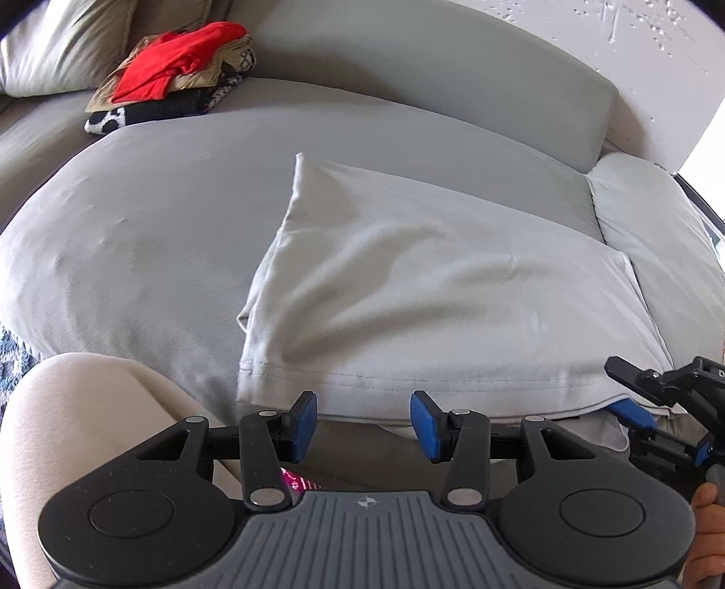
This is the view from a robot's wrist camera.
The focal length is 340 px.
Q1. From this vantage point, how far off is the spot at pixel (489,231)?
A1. around 33.3 centimetres

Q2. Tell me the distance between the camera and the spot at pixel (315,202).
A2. around 26.6 centimetres

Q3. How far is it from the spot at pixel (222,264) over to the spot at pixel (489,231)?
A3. around 26.3 centimetres

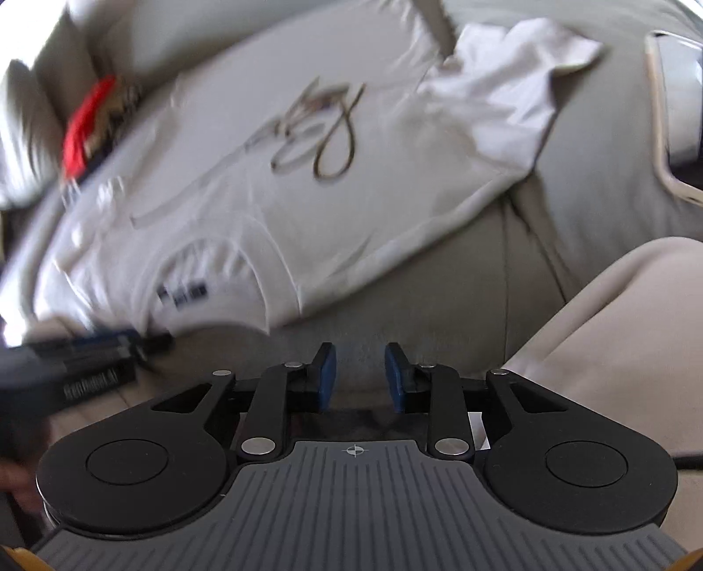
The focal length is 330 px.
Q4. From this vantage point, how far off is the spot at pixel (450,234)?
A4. around 17.0 centimetres

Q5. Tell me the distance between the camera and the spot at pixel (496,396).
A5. around 7.5 centimetres

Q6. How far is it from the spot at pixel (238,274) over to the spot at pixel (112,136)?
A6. around 63.4 centimetres

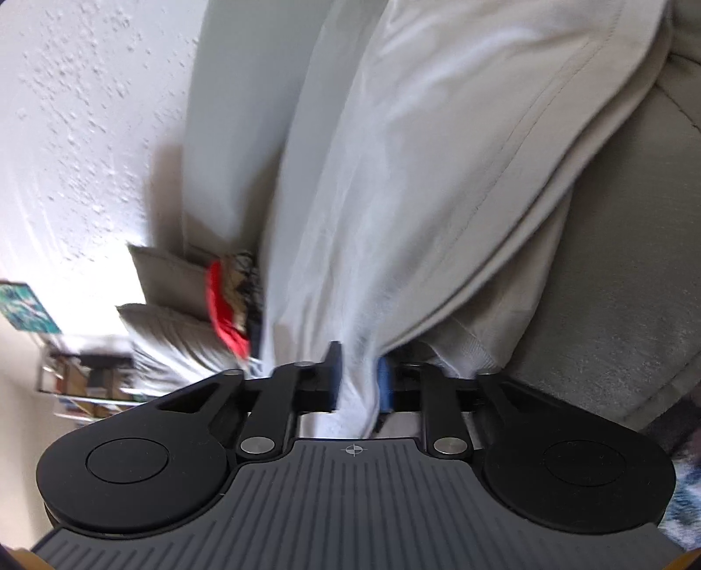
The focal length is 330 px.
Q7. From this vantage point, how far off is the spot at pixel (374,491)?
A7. around 4.7 centimetres

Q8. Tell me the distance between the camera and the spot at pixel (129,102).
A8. around 59.1 centimetres

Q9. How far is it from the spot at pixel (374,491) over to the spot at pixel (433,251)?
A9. around 9.4 centimetres

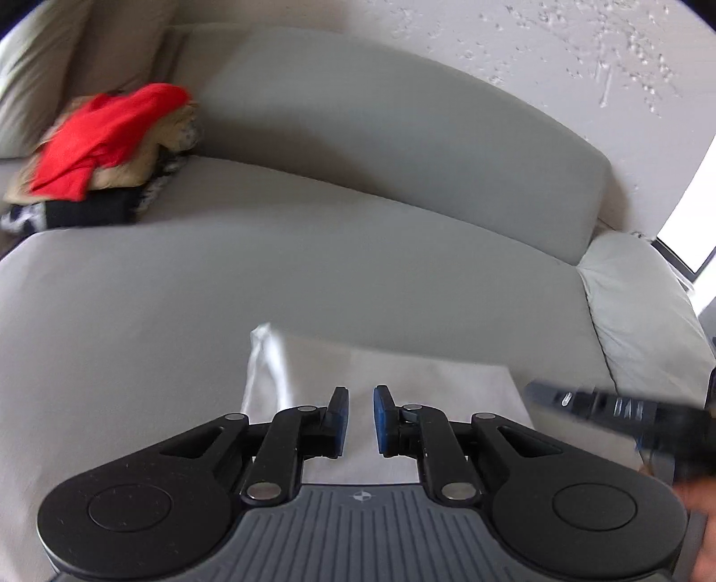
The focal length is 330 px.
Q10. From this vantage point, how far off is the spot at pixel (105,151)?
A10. around 24.5 centimetres

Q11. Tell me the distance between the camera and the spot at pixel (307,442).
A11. around 9.1 centimetres

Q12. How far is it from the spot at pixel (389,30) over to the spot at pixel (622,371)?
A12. around 72.6 centimetres

